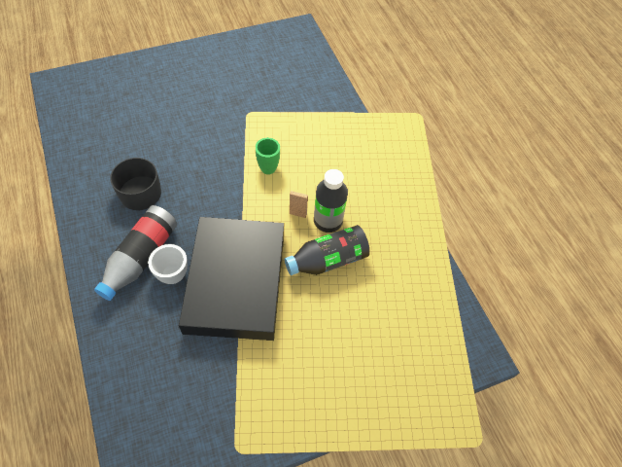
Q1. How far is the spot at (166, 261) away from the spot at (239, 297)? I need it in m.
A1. 0.15

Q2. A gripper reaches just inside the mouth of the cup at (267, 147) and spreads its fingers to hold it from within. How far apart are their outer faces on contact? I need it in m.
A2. 0.04

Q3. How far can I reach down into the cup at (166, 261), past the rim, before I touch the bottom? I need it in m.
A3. 0.04

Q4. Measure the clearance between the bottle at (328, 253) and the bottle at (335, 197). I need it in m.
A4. 0.02

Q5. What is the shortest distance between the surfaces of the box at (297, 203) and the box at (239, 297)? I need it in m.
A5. 0.04

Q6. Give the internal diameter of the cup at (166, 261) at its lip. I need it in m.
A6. 0.05

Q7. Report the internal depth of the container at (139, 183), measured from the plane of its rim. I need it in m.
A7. 0.05

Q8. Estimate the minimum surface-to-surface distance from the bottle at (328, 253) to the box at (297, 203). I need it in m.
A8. 0.06

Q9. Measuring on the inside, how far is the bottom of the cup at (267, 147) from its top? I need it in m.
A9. 0.06

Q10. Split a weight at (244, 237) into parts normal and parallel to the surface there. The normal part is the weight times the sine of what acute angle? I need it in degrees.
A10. 90

